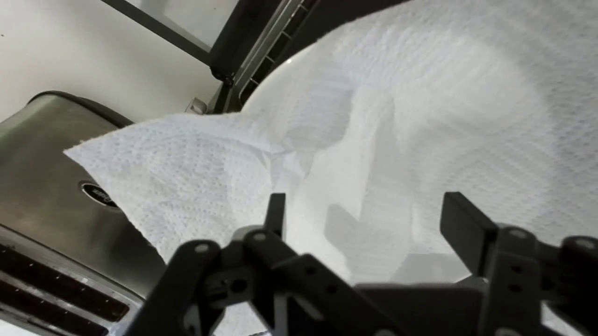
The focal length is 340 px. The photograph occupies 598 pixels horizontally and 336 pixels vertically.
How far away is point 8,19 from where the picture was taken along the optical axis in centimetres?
36.0

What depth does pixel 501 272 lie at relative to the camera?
9.2cm

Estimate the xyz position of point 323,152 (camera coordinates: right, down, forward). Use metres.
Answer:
(0.013, -0.011, 0.204)

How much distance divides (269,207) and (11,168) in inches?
11.15

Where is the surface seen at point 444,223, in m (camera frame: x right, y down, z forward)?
(0.068, 0.025, 0.163)

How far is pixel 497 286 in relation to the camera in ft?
0.283

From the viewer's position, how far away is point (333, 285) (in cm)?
8.7

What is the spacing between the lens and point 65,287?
328 mm

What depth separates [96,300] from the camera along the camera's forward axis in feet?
1.100

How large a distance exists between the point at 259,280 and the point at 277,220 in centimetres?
2.7

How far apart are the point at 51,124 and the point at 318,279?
1.215 ft

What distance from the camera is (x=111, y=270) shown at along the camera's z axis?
0.305 metres

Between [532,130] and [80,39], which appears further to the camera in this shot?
[80,39]

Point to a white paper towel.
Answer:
(467, 116)

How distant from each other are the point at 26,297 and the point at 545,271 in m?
0.418

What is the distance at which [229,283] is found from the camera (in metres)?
0.112

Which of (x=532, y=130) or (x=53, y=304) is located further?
(x=53, y=304)

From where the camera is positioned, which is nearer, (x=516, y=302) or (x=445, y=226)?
(x=516, y=302)
